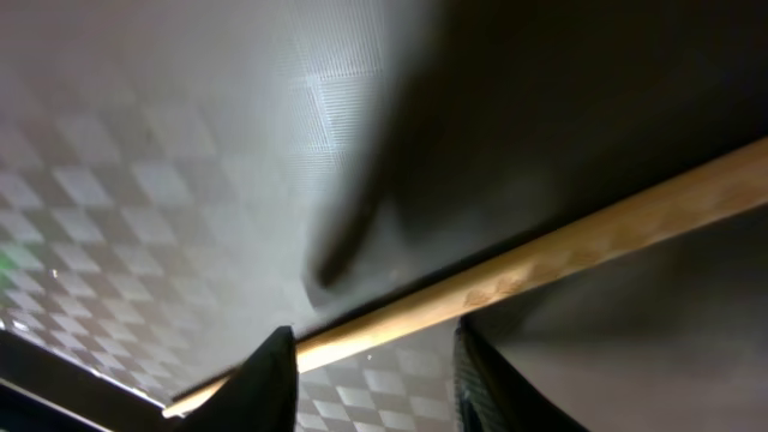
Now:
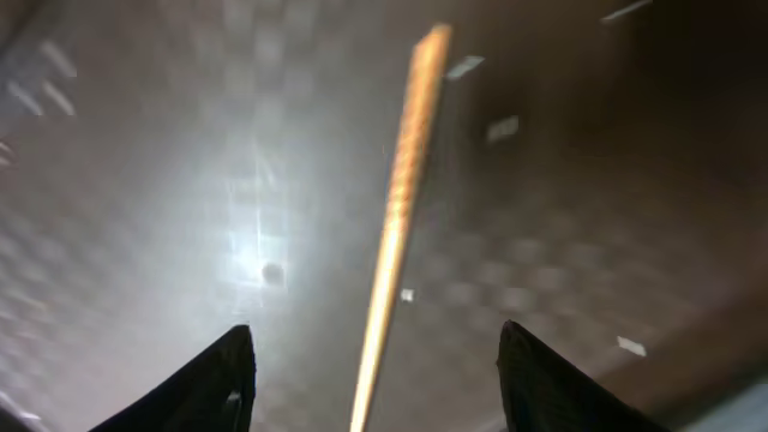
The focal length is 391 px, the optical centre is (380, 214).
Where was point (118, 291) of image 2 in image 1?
[153, 244]
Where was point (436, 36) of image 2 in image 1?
out of view
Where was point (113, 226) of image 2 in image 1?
[78, 120]
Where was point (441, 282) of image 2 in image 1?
out of view
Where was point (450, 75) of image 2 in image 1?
out of view
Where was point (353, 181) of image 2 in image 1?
out of view
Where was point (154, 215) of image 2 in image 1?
[134, 72]
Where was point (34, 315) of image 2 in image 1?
[72, 287]
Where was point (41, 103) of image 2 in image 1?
out of view
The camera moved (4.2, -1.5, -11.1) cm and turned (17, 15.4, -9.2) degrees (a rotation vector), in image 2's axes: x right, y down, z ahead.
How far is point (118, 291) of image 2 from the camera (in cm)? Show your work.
Same point in image 1: (153, 244)
Lens distortion: small
With the camera's turn undone = (153, 244) rotated by (-17, -15.4, 9.2) degrees = (-55, 330)
Shift in x = -55 - 118 = -173 px
Pixels from centre = -55 - 380 = -435 px
Depth = (focal length * move right - pixels from centre * move ahead) / shift = (391 * 4.2 - (-435) * (-11.1)) / (-173) = (1642.2 - 4828.5) / (-173) = -3186.3 / (-173) = 18.4 cm
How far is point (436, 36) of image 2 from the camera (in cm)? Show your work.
Same point in image 1: out of view, so can't triangulate
Estimated depth: about 14.1 cm
